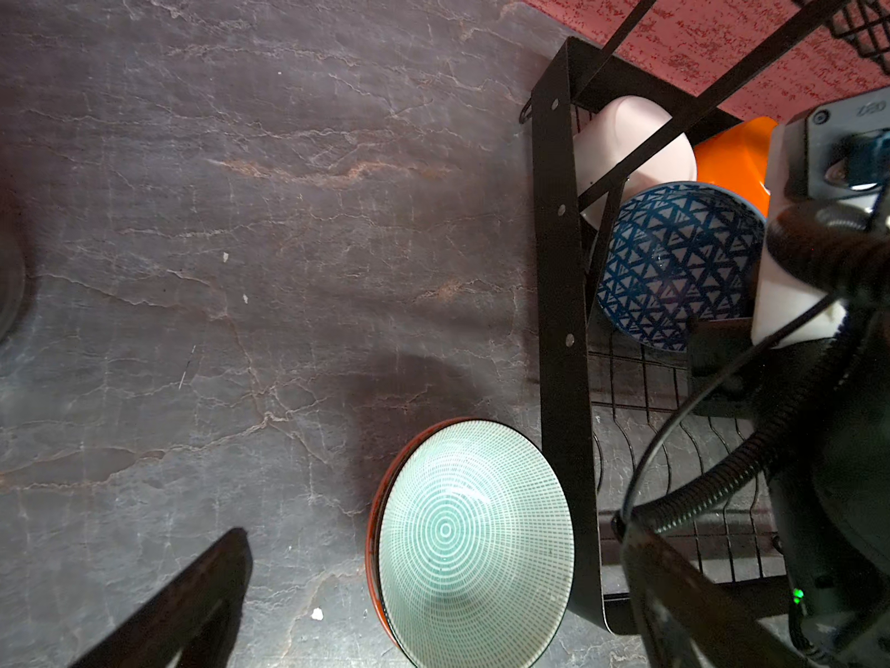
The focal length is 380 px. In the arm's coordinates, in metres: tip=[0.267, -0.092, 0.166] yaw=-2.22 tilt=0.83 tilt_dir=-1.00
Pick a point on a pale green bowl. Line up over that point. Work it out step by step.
Pale green bowl: pixel (476, 539)
Going straight down, the gripper lands at: (346, 495)
Offset right in the image: about 0.077 m
Offset up in the image: about -0.025 m
Image right, in the arm's axes = (cos(yaw), sin(yaw)) = (cos(-2.22), sin(-2.22)) = (-0.605, -0.797)
Image up, in the arm's axes = (-sin(yaw), cos(yaw)) = (0.797, -0.605)
Move = offset right * image right + offset up * image up = 0.077 * (-0.605, -0.797) + (-0.025) * (0.797, -0.605) = (-0.067, -0.046) m
Target = tip + move = (0.267, -0.092) + (-0.067, -0.046) = (0.200, -0.138) m
Distance to move = sqrt((-0.067)^2 + (-0.046)^2) = 0.081 m
Lined up before the move (within 0.02 m)? 0.081 >= 0.02, so no
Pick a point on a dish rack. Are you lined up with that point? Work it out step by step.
Dish rack: pixel (613, 386)
Going straight down, the gripper lands at: (346, 495)
Offset right in the image: about 0.215 m
Offset up in the image: about 0.072 m
Image right, in the arm's axes = (cos(yaw), sin(yaw)) = (cos(-2.22), sin(-2.22)) = (-0.605, -0.797)
Image up, in the arm's axes = (-sin(yaw), cos(yaw)) = (0.797, -0.605)
Move = offset right * image right + offset up * image up = 0.215 * (-0.605, -0.797) + 0.072 * (0.797, -0.605) = (-0.073, -0.215) m
Target = tip + move = (0.267, -0.092) + (-0.073, -0.215) = (0.194, -0.307) m
Distance to move = sqrt((-0.073)^2 + (-0.215)^2) = 0.227 m
Lined up (within 0.02 m)? 0.227 >= 0.02, so no
